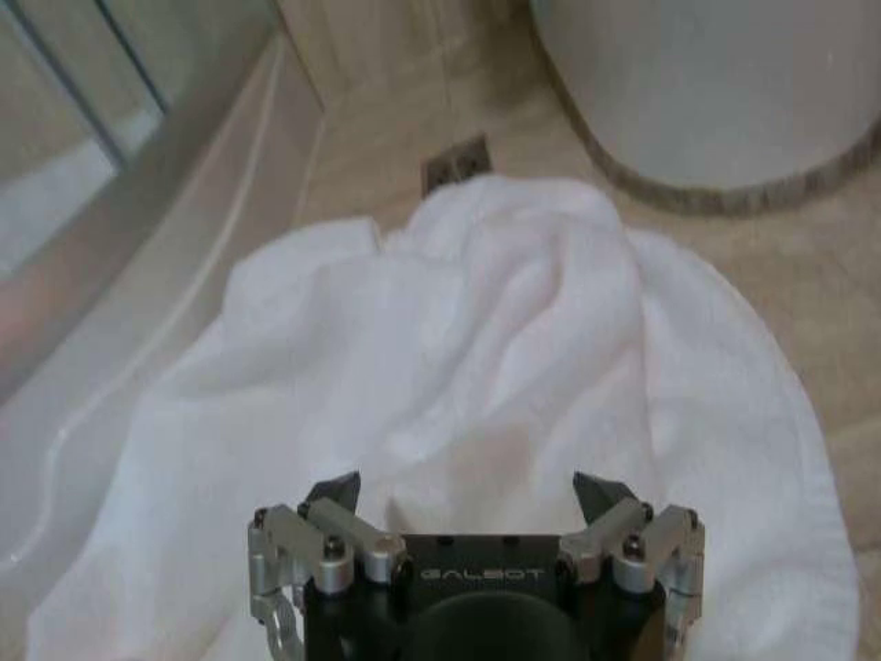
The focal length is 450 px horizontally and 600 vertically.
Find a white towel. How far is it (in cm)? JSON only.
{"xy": [521, 340], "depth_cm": 33.7}
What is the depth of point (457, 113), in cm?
72.1
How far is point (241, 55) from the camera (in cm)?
70.2
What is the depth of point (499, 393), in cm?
32.7
